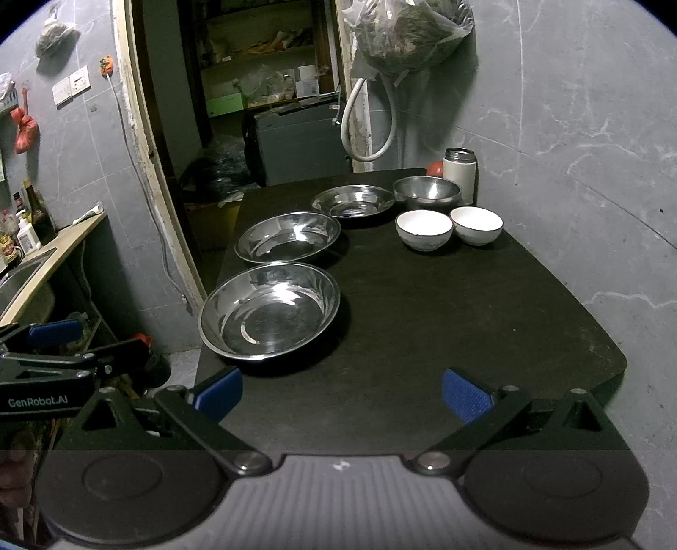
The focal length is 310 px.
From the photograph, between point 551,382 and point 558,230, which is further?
point 558,230

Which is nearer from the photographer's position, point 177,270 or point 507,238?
point 507,238

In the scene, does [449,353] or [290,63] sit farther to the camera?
[290,63]

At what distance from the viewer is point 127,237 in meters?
0.958

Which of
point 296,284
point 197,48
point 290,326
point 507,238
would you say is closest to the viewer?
point 290,326

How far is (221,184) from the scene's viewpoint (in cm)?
168.8

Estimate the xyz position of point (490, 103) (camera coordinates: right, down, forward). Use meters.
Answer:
(0.257, -0.330, 0.422)

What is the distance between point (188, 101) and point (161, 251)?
1.314 meters

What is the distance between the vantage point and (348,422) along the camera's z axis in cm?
25.5

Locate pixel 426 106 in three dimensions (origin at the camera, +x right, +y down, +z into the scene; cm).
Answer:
(21.2, -47.2, 66.2)

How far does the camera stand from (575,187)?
0.299 m

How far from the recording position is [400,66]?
0.515 metres

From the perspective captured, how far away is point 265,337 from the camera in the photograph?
338 millimetres

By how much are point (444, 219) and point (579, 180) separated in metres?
0.217

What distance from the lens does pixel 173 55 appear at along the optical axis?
1.342 meters

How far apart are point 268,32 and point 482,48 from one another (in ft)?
6.125

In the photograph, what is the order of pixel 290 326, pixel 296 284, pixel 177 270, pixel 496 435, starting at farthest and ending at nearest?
pixel 177 270 → pixel 296 284 → pixel 290 326 → pixel 496 435

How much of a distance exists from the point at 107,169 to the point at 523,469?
1234mm

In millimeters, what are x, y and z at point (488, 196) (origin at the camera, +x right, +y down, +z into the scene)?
(274, -181, 519)

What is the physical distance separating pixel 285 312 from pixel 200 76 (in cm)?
209.7

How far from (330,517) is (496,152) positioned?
1.872ft

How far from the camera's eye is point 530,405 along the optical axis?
0.074 m

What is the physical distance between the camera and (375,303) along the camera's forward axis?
0.371 m
